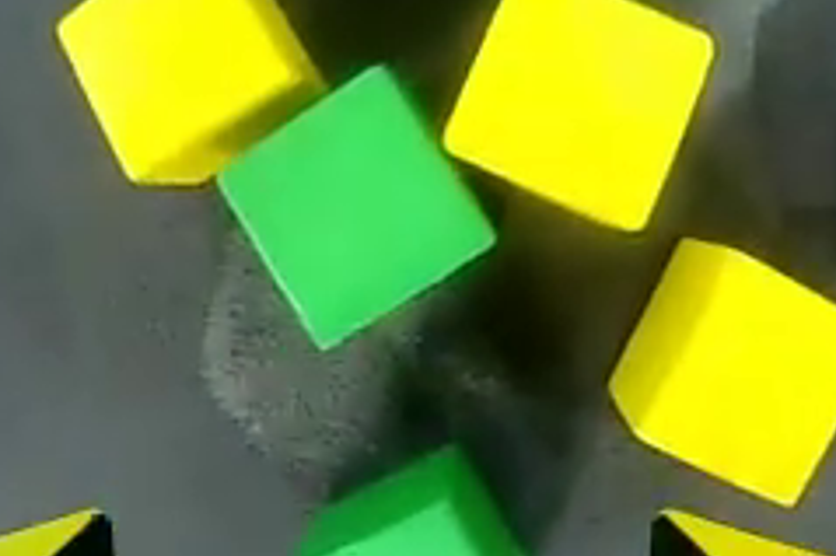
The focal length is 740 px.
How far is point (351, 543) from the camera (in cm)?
10.3
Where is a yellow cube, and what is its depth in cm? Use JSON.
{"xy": [582, 89], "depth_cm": 9.2}
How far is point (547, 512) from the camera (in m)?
0.13
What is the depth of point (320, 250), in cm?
10.0
